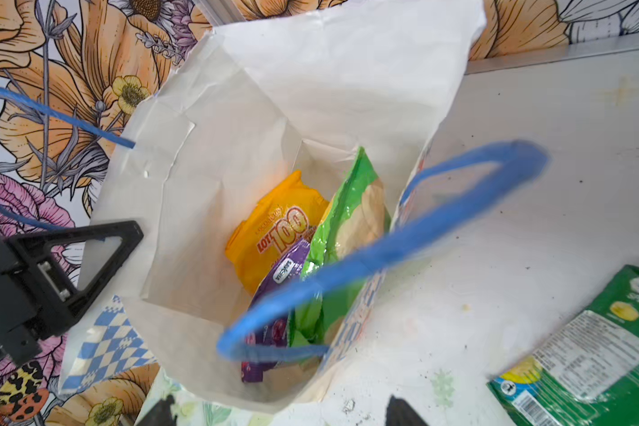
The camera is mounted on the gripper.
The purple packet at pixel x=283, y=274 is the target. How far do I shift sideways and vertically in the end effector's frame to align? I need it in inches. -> 0.3 inches to the right, 2.2 inches down
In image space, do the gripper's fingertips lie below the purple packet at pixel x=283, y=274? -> yes
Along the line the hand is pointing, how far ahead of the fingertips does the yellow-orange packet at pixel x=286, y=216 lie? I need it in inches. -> 9.4 inches
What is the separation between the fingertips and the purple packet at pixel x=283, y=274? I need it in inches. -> 7.0 inches
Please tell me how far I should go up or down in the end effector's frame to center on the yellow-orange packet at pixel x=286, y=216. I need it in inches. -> 1.3 inches down
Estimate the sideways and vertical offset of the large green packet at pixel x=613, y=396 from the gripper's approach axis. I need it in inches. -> 9.9 inches to the right, 4.2 inches down
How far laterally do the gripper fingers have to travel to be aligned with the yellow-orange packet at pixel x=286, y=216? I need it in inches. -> 0.4 inches to the right
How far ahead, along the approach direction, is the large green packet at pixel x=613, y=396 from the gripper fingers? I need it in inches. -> 3.5 inches
